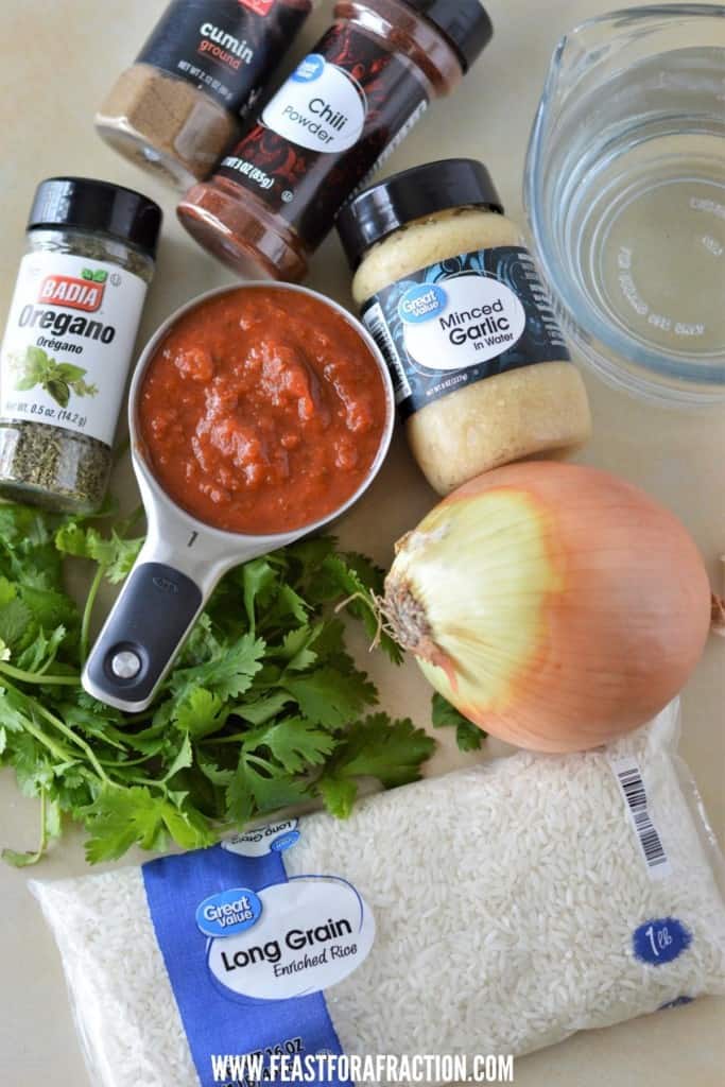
Width-wise, the brown ground spice in jar at (165, 123) comes in at 1.8 inches.
The width of the minced garlic jar at (462, 322) is 2.3 inches.
The estimated width of the yellow onion is 3.6 inches.
In reality, the measuring cup with tomato sauce at (236, 459) is 3.2 inches wide.
The longest visible dimension of the minced garlic jar at (462, 322) is 4.2 inches.
